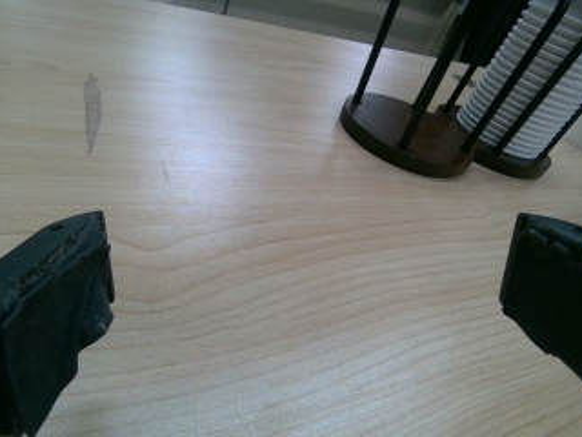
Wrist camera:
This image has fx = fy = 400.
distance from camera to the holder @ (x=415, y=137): 303 mm.
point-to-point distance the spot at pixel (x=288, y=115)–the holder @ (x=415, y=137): 97 mm.
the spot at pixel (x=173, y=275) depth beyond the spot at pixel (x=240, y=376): 21 mm.
